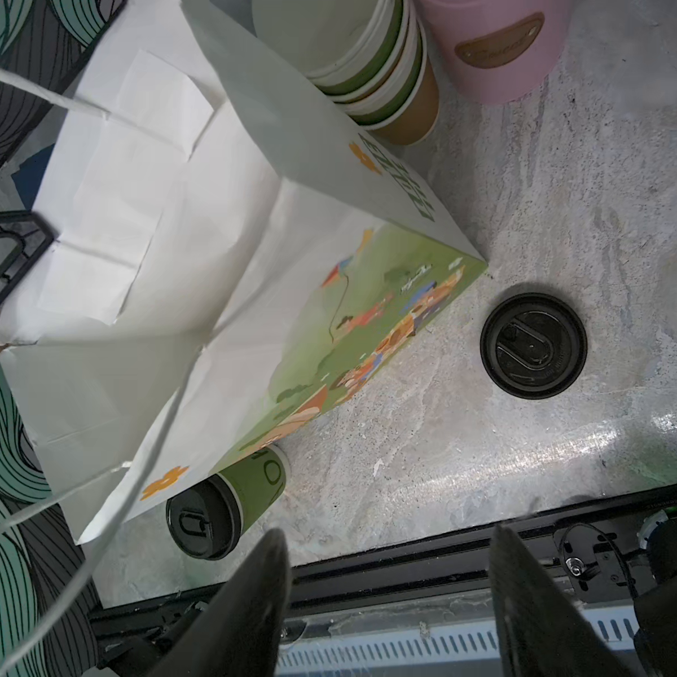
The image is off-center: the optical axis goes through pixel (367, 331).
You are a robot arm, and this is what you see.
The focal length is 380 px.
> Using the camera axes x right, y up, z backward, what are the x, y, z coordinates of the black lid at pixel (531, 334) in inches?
4.9, -0.1, -12.9
